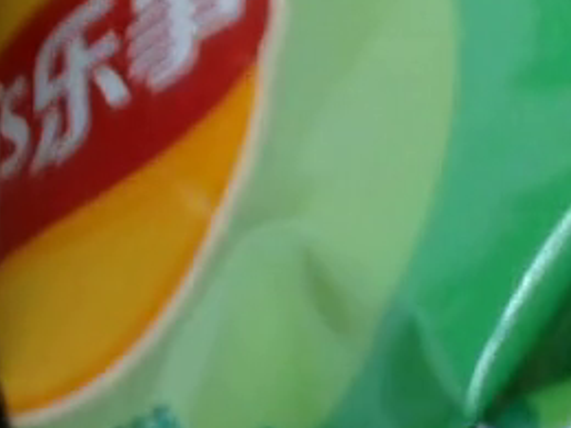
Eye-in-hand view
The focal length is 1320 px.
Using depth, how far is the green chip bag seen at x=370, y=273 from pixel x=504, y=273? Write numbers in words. one centimetre
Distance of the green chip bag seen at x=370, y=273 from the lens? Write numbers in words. twelve centimetres
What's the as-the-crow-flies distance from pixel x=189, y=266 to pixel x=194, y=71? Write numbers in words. two centimetres
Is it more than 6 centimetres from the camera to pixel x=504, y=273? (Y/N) Y
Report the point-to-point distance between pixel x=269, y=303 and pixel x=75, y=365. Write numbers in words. two centimetres
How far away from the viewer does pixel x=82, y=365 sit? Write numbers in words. thirteen centimetres
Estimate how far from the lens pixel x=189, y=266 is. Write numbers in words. thirteen centimetres
